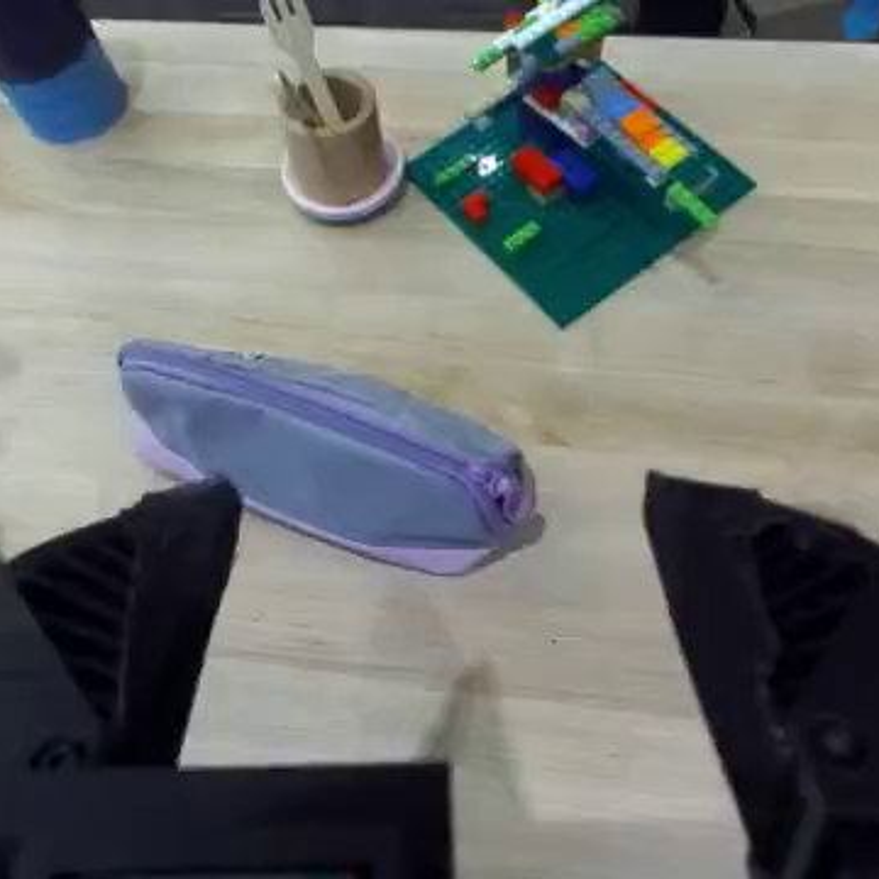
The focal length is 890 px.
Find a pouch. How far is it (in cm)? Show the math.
Pixel: (362, 465)
Edges: (122, 375), (516, 522)
Size in pixels = sqrt((516 - 122)^2 + (522 - 375)^2) = 421 px
True size: about 20.5 cm
Depth = focal length * true size / size in pixels = 890 * 20.5 / 421 = 43.3 cm
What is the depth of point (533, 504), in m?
0.467
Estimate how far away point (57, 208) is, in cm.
60.0
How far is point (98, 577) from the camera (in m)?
0.144
